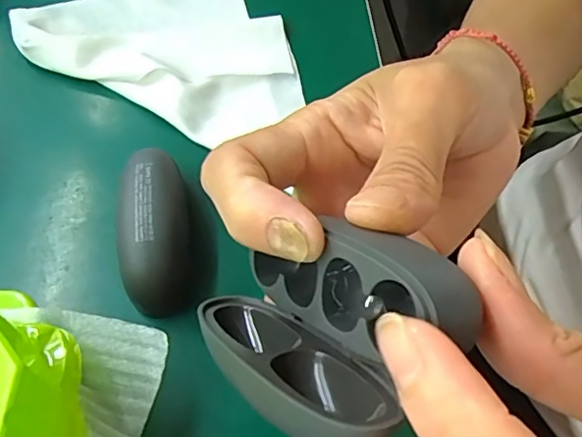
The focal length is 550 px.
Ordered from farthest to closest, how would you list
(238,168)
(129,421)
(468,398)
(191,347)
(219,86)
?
(219,86)
(191,347)
(129,421)
(238,168)
(468,398)

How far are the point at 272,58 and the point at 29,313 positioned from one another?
17.0cm

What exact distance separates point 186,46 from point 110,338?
0.164 metres

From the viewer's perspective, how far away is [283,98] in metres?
0.268

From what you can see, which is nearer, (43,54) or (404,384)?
(404,384)

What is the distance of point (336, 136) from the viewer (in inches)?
6.84

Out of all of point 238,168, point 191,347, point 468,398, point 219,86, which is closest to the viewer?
point 468,398

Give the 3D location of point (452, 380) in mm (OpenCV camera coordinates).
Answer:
(28, 28, 97)

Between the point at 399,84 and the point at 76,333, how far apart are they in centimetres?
12.7

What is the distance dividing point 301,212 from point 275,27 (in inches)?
7.37

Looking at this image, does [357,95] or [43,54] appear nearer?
[357,95]

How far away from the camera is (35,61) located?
0.275 metres

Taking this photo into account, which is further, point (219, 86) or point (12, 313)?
point (219, 86)

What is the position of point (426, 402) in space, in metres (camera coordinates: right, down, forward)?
(0.024, 0.032, 0.098)

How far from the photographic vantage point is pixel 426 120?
157 mm

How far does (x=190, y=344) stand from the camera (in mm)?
203

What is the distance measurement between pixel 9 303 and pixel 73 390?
0.038 metres

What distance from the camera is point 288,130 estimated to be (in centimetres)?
16.8

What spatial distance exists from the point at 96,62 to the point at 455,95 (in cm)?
18.8

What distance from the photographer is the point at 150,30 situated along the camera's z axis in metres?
0.286

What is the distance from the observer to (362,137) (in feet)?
0.576

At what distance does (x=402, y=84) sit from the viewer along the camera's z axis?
0.163m

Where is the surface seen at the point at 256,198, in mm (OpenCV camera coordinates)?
(-8, -5, 134)
